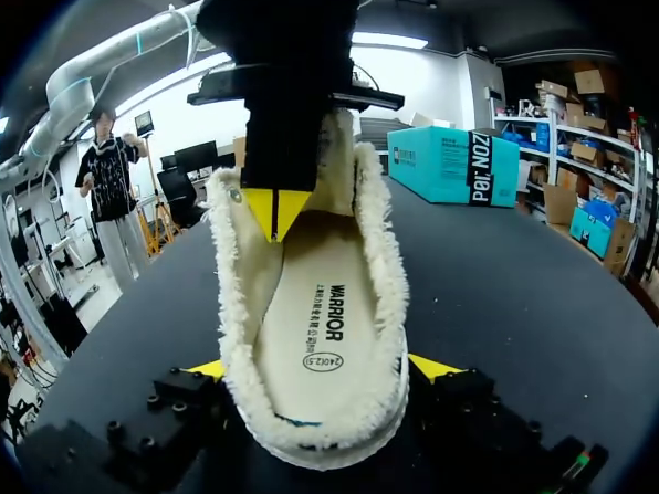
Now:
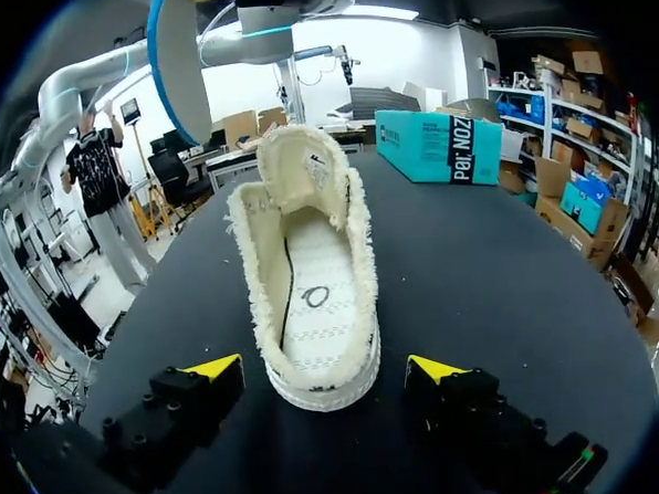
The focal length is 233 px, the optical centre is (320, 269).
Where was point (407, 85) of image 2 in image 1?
[416, 116]
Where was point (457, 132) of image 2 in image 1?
[476, 149]
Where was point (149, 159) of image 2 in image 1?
[158, 175]
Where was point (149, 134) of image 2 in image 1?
[160, 150]
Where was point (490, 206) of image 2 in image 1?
[512, 226]
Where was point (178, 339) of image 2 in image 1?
[146, 359]
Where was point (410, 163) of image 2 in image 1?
[427, 182]
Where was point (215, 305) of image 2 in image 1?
[195, 323]
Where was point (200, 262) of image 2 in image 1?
[189, 273]
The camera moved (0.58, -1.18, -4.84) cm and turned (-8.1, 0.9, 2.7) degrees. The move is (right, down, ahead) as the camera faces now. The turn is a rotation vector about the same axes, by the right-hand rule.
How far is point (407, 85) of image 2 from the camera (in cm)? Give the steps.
Match in image 1: (416, 116)
Lens distortion: too large to triangulate
Depth ~ 219.4 cm
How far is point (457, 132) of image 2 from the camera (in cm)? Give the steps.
Match in image 1: (476, 149)
Lens distortion: too large to triangulate
Depth ~ 33.1 cm
